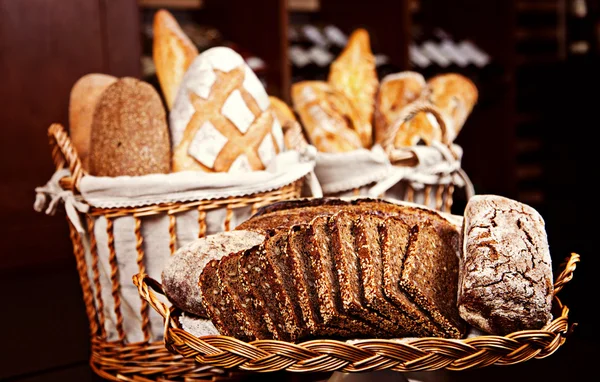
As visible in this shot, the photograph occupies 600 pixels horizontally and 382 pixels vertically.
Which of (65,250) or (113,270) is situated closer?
(113,270)

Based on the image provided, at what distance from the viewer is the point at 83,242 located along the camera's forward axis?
1067 mm

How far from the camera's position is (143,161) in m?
1.05

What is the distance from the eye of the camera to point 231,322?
72 cm

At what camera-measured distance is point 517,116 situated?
4324mm

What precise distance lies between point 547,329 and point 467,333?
10 cm

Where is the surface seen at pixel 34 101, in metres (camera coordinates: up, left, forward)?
(0.24, 0.71, 1.63)

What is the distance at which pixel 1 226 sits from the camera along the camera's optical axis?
1587 millimetres

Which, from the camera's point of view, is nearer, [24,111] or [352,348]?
[352,348]

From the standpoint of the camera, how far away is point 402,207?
3.12 ft

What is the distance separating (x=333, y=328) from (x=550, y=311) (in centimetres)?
27

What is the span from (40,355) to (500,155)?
3773mm

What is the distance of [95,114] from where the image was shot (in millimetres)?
1093

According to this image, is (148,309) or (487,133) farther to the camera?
(487,133)

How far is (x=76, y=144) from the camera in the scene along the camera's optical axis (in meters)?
1.24

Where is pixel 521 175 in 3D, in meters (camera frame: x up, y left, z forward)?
(0.11, -1.61, 4.41)

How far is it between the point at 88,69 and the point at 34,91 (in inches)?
6.3

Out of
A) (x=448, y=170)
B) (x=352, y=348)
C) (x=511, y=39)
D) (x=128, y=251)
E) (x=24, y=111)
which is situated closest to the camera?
(x=352, y=348)

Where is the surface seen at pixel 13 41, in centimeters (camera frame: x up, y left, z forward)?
(40, 76, 161)

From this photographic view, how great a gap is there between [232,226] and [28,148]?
34.6 inches

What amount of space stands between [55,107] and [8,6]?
0.29 m

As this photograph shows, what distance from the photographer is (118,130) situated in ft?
3.45

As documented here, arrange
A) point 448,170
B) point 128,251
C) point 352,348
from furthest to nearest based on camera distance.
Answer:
point 448,170 → point 128,251 → point 352,348
